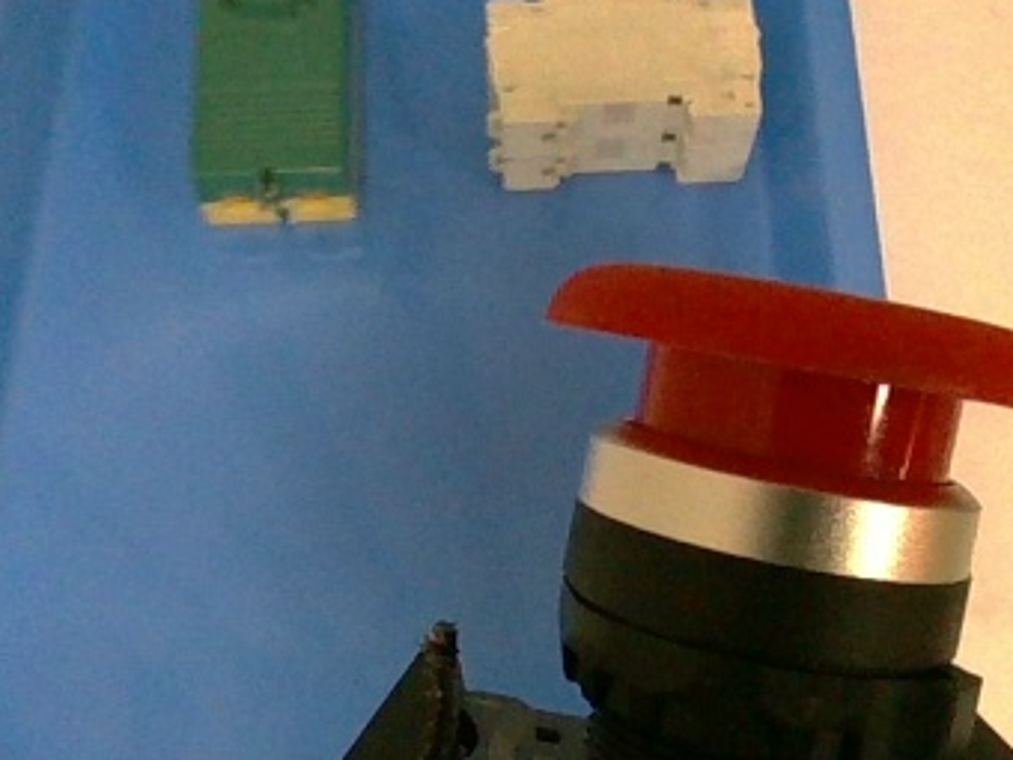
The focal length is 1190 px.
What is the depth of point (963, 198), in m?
0.365
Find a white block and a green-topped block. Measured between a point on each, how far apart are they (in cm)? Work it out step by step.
White block: at (624, 93), depth ≈ 32.7 cm
Green-topped block: at (272, 58), depth ≈ 33.4 cm
Difference across the image ≈ 9.9 cm
Depth difference = 33.4 − 32.7 = 0.7 cm
Distance = √(difference across the image² + depth difference²) = √(9.9² + 0.7²) = 9.9 cm
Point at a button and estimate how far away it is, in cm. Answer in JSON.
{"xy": [779, 564], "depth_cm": 7.5}
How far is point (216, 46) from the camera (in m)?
0.335
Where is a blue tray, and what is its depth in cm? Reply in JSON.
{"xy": [49, 421], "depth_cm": 32.3}
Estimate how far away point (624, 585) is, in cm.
8.0
